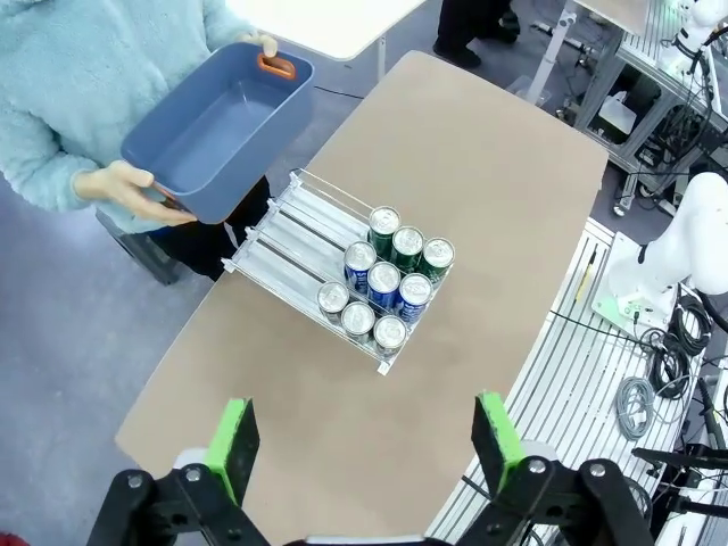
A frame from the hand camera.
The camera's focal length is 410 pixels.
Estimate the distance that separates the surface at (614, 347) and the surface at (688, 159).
1.42 m

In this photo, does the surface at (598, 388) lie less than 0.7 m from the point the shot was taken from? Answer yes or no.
no

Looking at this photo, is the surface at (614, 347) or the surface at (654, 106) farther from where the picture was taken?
the surface at (654, 106)

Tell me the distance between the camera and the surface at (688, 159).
1.53 m

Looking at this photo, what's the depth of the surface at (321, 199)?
0.83 m

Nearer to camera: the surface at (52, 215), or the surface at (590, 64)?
the surface at (52, 215)

